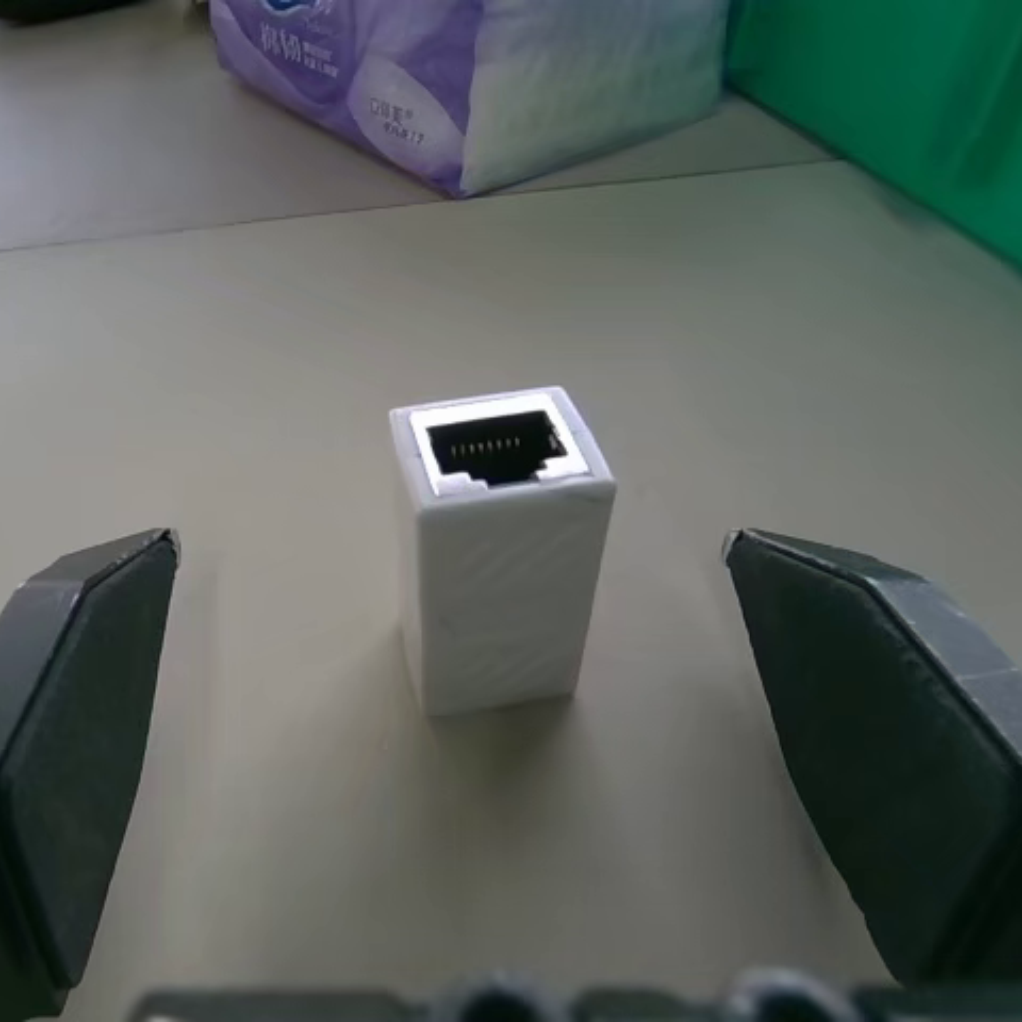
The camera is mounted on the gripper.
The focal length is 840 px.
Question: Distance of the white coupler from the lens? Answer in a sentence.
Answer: The photo places the white coupler at a depth of 8.7 centimetres.

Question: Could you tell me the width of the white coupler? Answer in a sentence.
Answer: For the white coupler, the width is 2.1 centimetres.

